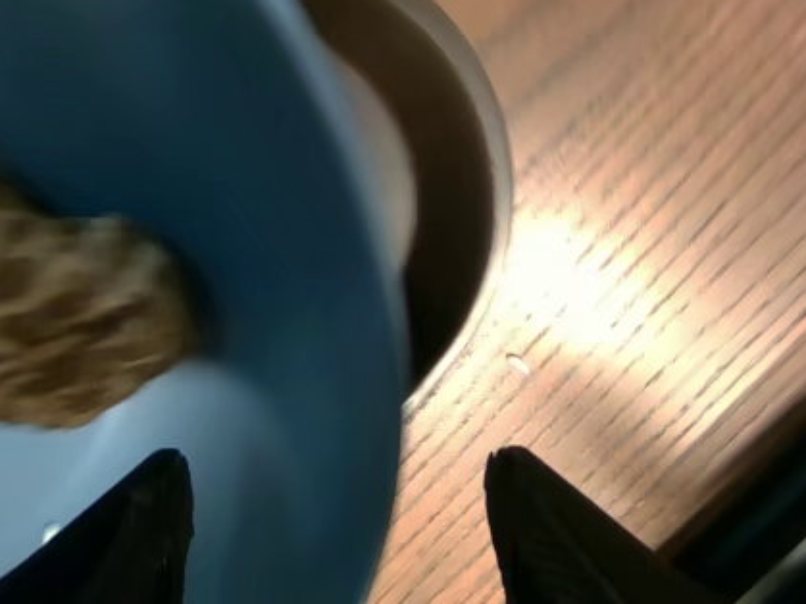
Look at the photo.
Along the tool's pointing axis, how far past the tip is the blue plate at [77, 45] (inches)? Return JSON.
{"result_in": 1.1}
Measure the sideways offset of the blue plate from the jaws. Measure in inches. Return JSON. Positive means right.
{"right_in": -1.5}
